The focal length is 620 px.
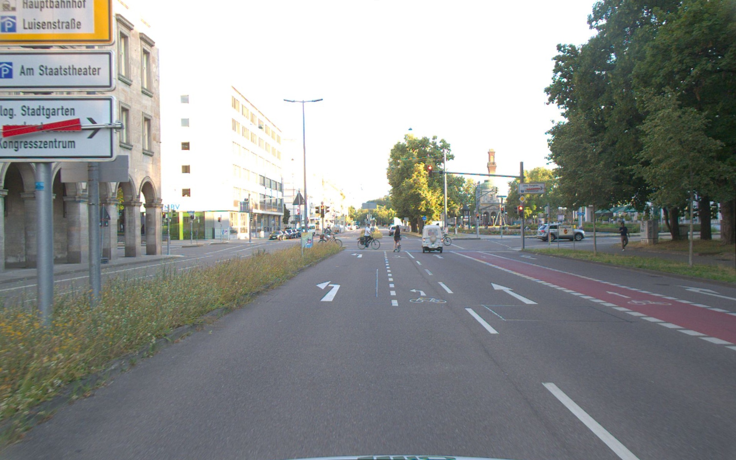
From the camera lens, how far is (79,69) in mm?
7885

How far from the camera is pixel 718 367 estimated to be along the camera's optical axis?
23.5 ft

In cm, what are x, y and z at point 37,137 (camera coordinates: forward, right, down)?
(737, -401, -101)

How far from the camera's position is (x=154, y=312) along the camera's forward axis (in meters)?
8.50

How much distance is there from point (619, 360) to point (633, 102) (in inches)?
984

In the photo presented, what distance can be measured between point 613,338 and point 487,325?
1931mm

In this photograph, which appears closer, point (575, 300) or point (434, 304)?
point (434, 304)

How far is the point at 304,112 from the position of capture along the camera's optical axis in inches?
1439

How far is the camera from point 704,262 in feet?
81.2

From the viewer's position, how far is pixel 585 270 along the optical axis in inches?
921

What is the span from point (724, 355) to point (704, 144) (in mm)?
16594

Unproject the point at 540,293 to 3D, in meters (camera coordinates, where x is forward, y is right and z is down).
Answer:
(14.94, 4.01, 1.55)

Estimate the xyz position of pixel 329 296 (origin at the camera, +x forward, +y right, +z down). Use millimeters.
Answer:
(14001, -1007, 1509)

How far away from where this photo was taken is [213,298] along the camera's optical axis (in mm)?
10139

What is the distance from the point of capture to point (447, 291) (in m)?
15.2

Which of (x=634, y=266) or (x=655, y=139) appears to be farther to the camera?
(x=634, y=266)

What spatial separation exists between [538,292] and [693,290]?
4.29m

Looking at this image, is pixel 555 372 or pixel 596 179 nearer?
pixel 555 372

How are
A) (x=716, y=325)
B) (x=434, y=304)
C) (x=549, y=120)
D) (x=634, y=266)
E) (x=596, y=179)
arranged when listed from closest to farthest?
(x=716, y=325)
(x=434, y=304)
(x=634, y=266)
(x=596, y=179)
(x=549, y=120)

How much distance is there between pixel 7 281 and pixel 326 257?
13597 mm

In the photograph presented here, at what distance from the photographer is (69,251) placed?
37804mm

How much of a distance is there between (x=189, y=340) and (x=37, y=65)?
3.82 meters

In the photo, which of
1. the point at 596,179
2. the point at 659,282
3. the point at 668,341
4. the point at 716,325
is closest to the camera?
the point at 668,341
